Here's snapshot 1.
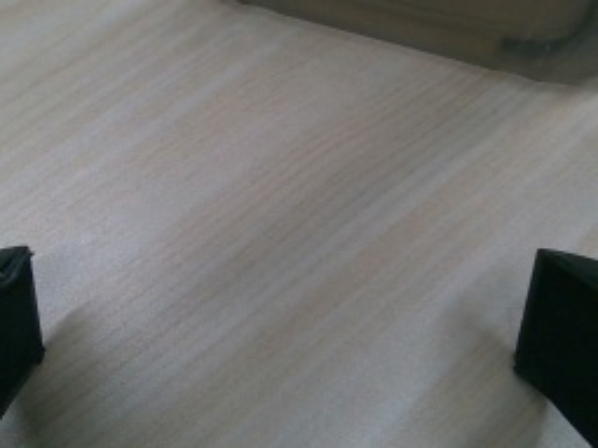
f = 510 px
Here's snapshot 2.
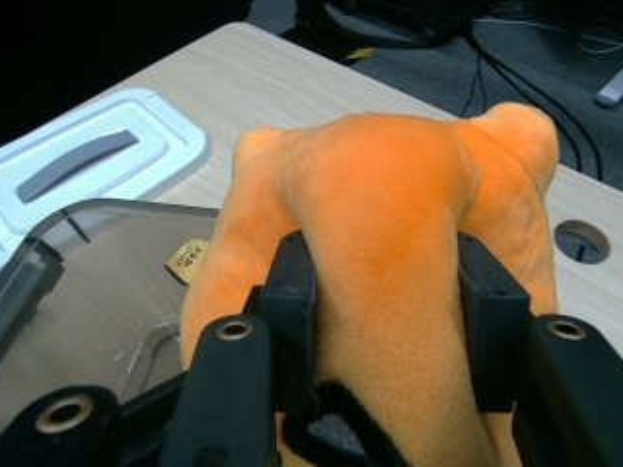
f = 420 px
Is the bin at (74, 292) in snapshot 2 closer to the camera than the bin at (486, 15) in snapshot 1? no
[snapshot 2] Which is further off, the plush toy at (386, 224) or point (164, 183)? point (164, 183)
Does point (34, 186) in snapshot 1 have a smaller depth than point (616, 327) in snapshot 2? yes
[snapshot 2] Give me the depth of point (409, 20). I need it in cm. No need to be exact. about 173 cm
